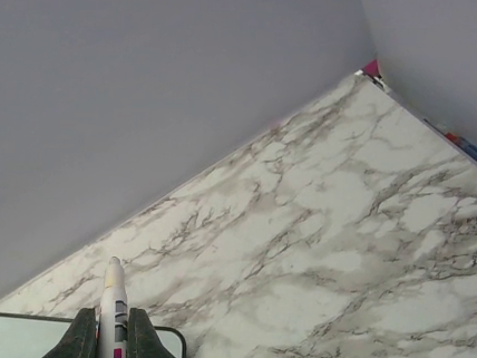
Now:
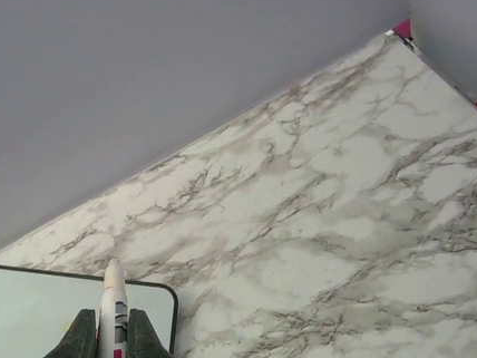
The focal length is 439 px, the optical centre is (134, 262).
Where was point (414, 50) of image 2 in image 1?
[383, 88]
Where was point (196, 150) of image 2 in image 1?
[185, 192]
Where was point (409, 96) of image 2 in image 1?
[383, 132]
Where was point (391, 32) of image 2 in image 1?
[360, 72]
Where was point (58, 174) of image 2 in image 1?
[53, 223]
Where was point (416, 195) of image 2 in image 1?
[398, 226]
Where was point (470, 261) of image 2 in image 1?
[457, 288]
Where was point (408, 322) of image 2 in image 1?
[404, 352]
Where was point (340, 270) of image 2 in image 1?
[333, 303]
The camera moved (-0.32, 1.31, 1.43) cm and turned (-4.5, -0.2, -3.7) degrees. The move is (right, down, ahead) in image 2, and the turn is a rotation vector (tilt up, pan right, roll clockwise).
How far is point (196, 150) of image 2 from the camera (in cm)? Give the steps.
Same point in image 1: (185, 192)
Lens distortion: small
Corrected for the turn = (185, 192) rotated by (4.5, 0.2, 3.7) degrees = (193, 160)
Parallax in y = 160 - 150 = 10 px
Pixels from centre = 160 - 262 = -102 px
Depth = (focal length * move down - pixels from centre * move ahead) / parallax = (439 * 1.31 - (-102) * 1.43) / 10 = (575.09 - (-145.86)) / 10 = 720.95 / 10 = 72.1 cm
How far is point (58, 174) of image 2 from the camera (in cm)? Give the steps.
Same point in image 1: (53, 223)
Lens distortion: small
Corrected for the turn = (53, 223) rotated by (4.5, 0.2, 3.7) degrees = (58, 183)
Parallax in y = 183 - 174 = 9 px, too small to triangulate
Depth by eye: about 75.8 cm
